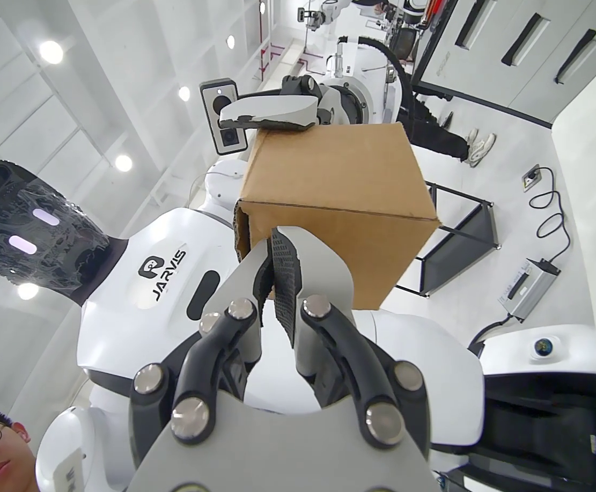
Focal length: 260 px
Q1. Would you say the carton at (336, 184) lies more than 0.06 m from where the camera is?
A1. yes

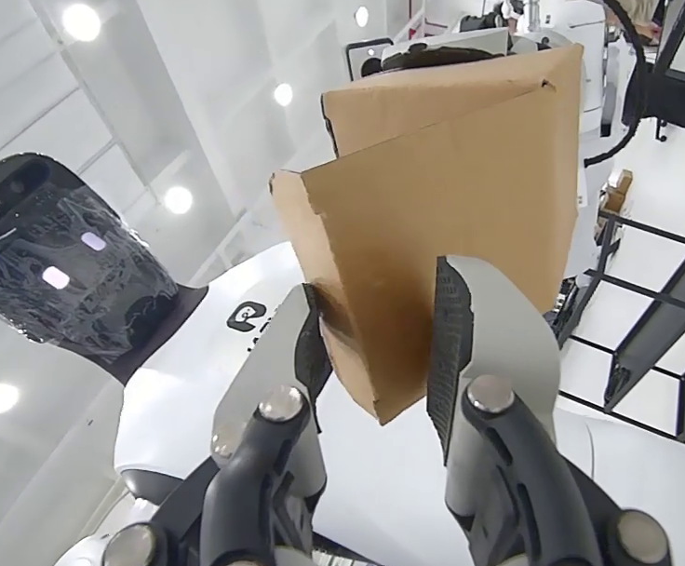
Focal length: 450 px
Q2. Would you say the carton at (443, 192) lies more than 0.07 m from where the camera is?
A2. yes

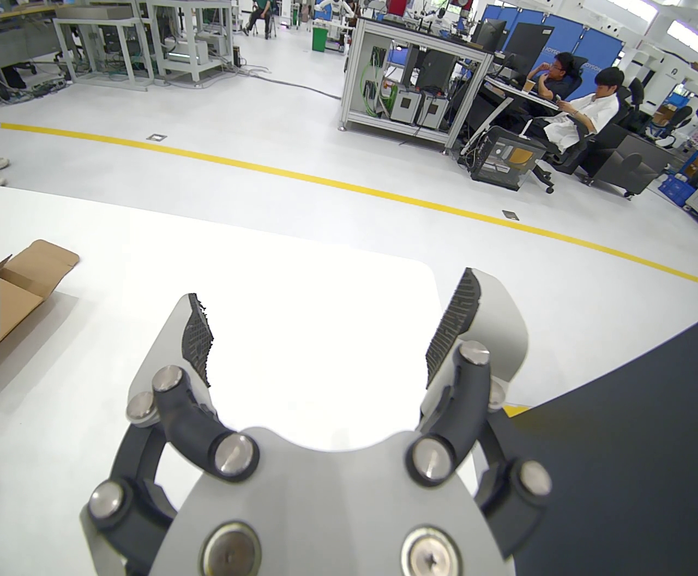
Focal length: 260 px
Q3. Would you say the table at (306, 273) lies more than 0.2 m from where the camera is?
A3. yes

